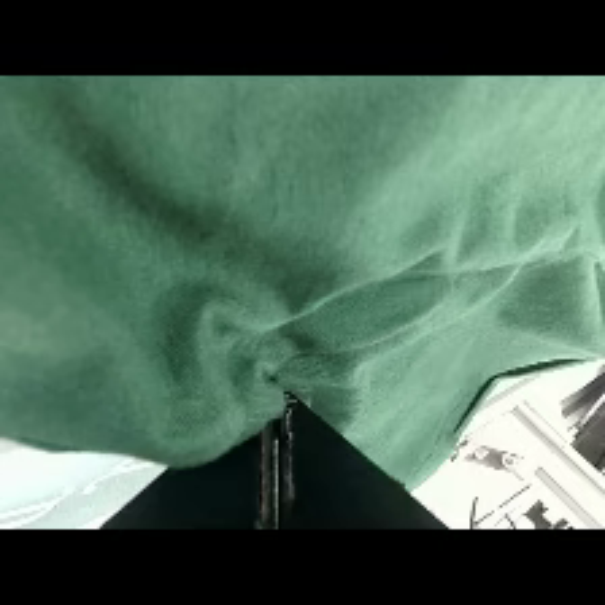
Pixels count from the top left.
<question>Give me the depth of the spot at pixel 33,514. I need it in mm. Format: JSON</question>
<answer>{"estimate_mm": 146}</answer>
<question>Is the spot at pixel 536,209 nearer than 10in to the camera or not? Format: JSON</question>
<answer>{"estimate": true}</answer>
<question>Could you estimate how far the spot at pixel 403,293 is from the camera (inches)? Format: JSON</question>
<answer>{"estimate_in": 6.0}</answer>
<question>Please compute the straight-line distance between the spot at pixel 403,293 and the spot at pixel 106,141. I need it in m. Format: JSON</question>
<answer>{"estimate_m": 0.091}</answer>
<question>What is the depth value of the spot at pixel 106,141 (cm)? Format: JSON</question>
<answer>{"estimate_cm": 7.7}</answer>
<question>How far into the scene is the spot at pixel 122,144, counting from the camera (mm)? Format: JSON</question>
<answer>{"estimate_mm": 78}</answer>
